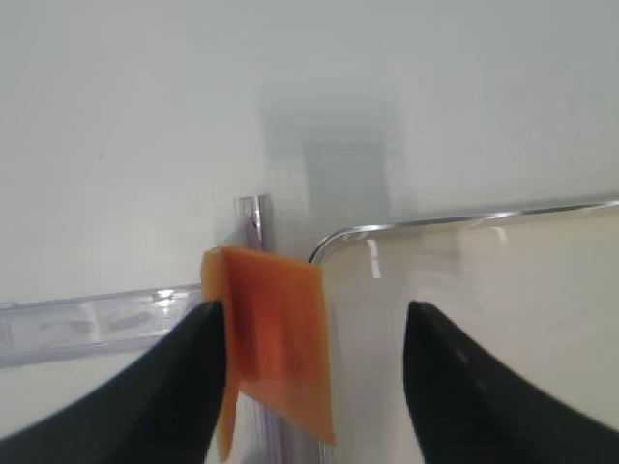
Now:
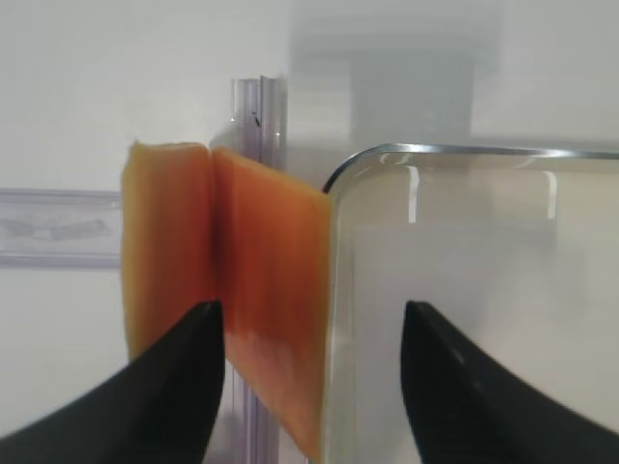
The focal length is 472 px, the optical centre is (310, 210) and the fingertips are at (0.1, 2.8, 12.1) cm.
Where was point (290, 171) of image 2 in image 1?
[282, 256]
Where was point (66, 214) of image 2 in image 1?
[120, 310]
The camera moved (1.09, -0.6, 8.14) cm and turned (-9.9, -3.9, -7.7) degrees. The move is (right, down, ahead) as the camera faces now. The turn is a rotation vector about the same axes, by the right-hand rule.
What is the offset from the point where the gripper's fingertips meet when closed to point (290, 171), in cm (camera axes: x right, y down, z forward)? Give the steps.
Match in image 1: (282, 256)
Lens distortion: small
With the camera's turn undone = (282, 256) rotated by (9.9, 3.9, 7.7) degrees = (314, 172)
Parallax in x = 314 - 290 = 24 px
Pixels from centre = 314 - 310 = 4 px
Depth = (focal length * move right - pixels from centre * move ahead) / parallax = (472 * 1.09 - 4 * 8.14) / 24 = (514.48 - 32.56) / 24 = 481.92 / 24 = 20.1 cm
Right of the camera = (x - centre x) * depth / focal length = (290 - 310) * 20.1 / 472 = -0.9 cm
Down from the camera = (y - centre y) * depth / focal length = (171 - 210) * 20.1 / 472 = -1.7 cm
From the fingertips = (right, down, depth) - fingertips = (-0.9, -1.7, 20.1) - (0.1, 2.8, 12.1) = (-1.0, -4.5, 8.0) cm
Would closing now pinch that exact spot? no
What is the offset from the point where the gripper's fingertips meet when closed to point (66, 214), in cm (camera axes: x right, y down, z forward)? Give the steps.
Match in image 1: (120, 310)
Lens distortion: small
With the camera's turn undone = (120, 310) rotated by (9.9, 3.9, 7.7) degrees = (153, 203)
Parallax in x = 153 - 66 = 87 px
Pixels from centre = 153 - 310 = -157 px
Depth = (focal length * move right - pixels from centre * move ahead) / parallax = (472 * 1.09 - (-157) * 8.14) / 87 = (514.48 - (-1277.98)) / 87 = 1792.46 / 87 = 20.6 cm
Right of the camera: about -10.5 cm
Down from the camera: about 0.2 cm
From the fingertips = (right, down, depth) - fingertips = (-10.5, 0.2, 20.6) - (0.1, 2.8, 12.1) = (-10.6, -2.6, 8.5) cm
Would closing now pinch that exact spot? no
